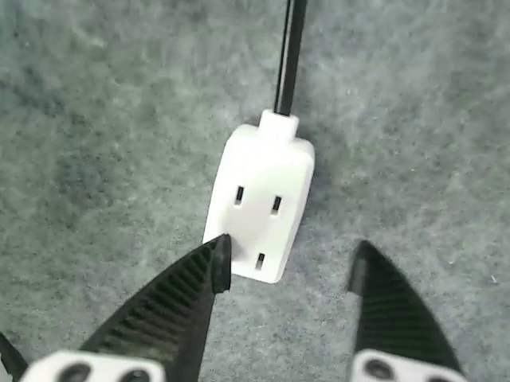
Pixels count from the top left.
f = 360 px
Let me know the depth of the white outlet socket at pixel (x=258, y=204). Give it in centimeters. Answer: Close to 12.0 cm.
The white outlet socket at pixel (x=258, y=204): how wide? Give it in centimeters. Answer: roughly 3.2 cm
